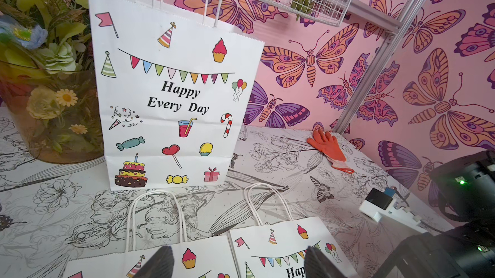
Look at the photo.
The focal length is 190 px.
**I need the distance between the fingertips and the bag located at (175, 80).
a) 32.4cm
b) 23.0cm**
b

